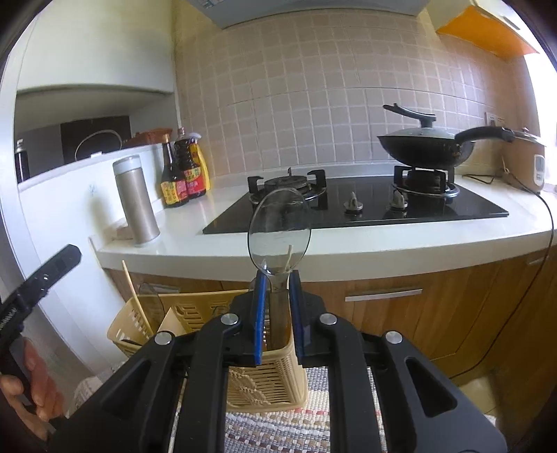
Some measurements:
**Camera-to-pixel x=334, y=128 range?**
around 76 centimetres

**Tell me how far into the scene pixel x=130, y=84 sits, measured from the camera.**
around 51 centimetres

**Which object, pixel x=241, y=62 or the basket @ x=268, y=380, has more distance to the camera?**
pixel x=241, y=62

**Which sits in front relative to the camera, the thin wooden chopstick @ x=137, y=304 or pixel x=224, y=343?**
pixel x=224, y=343

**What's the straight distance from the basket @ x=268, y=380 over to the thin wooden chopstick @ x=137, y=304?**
around 17 centimetres

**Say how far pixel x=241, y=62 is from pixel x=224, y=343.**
around 98 centimetres

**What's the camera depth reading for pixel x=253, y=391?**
around 16 centimetres

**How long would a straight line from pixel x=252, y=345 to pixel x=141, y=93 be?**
around 99 centimetres

